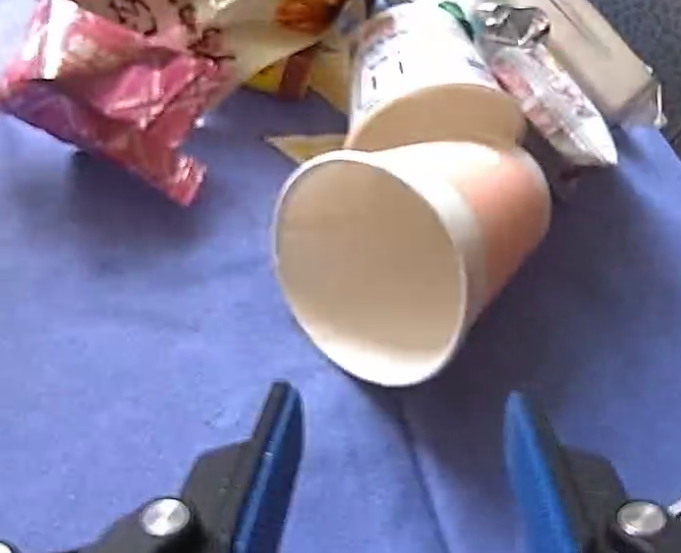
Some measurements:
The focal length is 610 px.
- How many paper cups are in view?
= There are two paper cups.
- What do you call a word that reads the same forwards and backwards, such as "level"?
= It is called a palindrome.
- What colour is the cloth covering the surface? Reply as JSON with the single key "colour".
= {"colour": "blue"}
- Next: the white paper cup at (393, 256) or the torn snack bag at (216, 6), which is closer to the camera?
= white paper cup
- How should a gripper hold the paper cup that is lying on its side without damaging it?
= Close gently around its sides, using only light force so that the thin paper wall isn't crushed.
